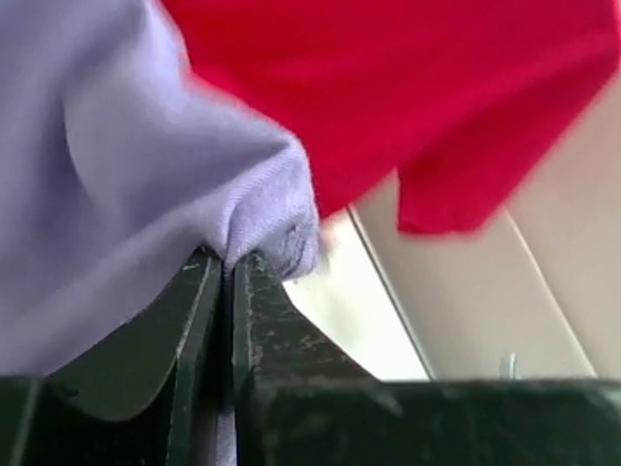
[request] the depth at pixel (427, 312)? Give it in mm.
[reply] roughly 827 millimetres
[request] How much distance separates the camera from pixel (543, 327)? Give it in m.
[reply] roughly 0.746 metres
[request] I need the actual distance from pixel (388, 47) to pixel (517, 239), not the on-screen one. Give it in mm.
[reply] roughly 268 millimetres
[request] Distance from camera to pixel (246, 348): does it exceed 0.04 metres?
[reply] yes
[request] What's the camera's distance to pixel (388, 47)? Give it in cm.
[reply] roughly 61.8 centimetres
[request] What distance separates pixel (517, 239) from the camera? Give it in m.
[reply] roughly 0.754 metres
